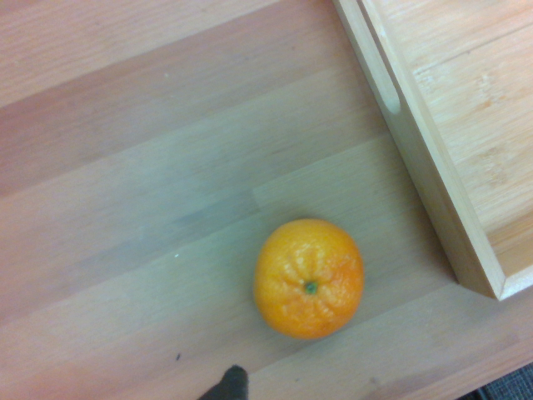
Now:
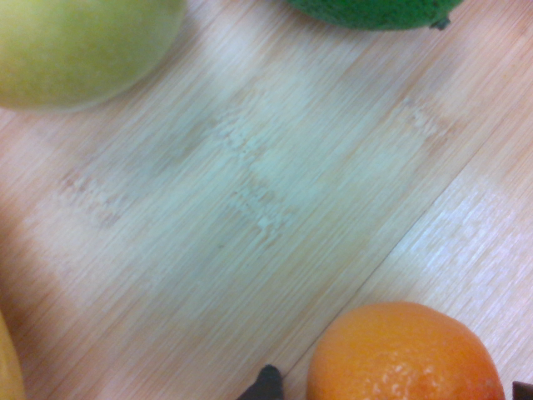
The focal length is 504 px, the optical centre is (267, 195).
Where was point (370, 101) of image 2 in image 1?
out of view
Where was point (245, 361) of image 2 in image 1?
out of view
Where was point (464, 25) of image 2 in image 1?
out of view
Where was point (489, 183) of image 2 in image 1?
out of view
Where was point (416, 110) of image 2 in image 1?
out of view
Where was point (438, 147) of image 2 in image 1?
out of view
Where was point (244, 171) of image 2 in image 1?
out of view
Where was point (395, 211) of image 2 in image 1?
out of view
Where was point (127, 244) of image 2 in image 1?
out of view
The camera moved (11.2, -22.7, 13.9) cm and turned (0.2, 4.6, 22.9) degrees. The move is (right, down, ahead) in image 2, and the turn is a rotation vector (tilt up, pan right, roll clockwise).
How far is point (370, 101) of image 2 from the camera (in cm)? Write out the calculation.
Same point in image 1: out of view, so can't triangulate
Estimated depth: about 17.8 cm
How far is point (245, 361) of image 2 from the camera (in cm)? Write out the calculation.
Same point in image 1: out of view, so can't triangulate
Estimated depth: about 16.6 cm
